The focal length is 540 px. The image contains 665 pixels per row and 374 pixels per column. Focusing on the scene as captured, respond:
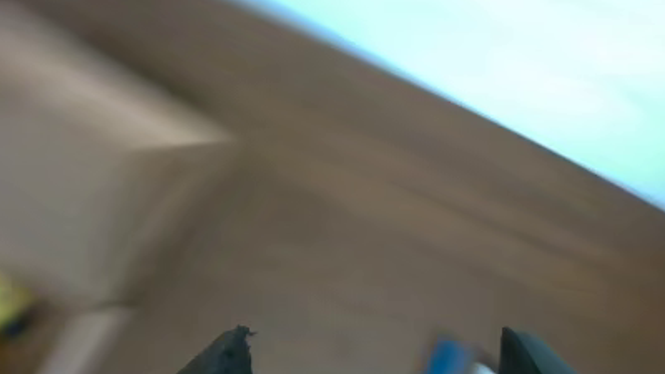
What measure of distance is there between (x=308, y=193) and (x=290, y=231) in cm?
3.8

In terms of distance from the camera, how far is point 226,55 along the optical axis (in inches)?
19.60

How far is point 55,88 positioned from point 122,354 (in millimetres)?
202

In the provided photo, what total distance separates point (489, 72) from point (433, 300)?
8.44 inches

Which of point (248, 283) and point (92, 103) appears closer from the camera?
point (92, 103)

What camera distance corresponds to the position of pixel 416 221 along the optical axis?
50.2cm

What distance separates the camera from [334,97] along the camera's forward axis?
0.51 metres

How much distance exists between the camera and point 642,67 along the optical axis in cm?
39.9

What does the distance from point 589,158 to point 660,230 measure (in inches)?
4.82

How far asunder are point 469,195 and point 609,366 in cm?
21.6

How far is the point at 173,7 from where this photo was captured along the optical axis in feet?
1.63

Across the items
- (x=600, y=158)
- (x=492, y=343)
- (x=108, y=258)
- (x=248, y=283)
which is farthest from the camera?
(x=600, y=158)

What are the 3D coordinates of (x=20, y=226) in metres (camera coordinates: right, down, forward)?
(-0.186, 0.023, 0.341)

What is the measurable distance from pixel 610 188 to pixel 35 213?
0.53m

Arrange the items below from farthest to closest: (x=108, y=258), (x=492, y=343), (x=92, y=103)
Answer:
1. (x=492, y=343)
2. (x=92, y=103)
3. (x=108, y=258)

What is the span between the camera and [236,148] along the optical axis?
47.9 cm

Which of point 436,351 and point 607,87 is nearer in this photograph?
point 607,87

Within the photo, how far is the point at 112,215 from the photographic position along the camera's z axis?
14.63 inches

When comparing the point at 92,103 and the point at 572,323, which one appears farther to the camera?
the point at 572,323

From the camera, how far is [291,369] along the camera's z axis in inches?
17.51

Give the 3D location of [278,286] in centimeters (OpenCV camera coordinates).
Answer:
(-4.3, 8.2, 45.8)

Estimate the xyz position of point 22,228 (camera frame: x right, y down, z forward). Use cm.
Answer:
(-18.5, 2.4, 34.1)

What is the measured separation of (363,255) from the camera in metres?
0.48
